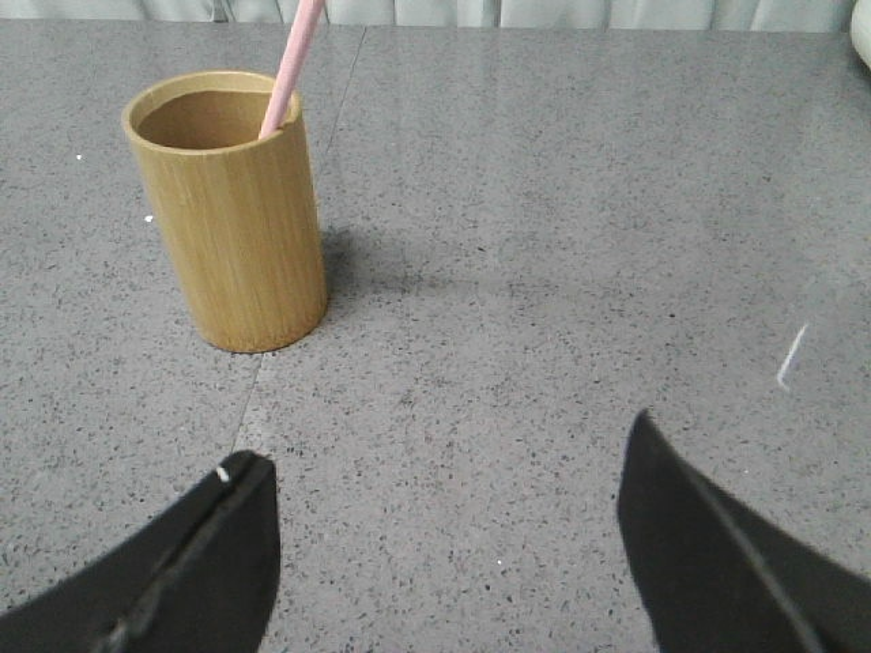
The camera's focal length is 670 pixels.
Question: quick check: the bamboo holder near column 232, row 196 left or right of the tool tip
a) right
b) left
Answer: b

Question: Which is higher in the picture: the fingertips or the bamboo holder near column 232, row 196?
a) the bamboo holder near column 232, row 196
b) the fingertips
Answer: a

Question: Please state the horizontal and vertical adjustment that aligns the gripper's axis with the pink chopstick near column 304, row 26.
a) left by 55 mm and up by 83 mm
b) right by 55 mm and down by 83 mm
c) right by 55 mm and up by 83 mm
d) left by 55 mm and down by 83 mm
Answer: a

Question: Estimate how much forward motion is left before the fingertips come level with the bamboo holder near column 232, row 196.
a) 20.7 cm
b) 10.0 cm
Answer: a

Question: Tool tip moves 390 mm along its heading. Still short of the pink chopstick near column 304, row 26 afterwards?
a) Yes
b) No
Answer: b

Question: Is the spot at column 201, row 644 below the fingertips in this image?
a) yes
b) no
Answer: a

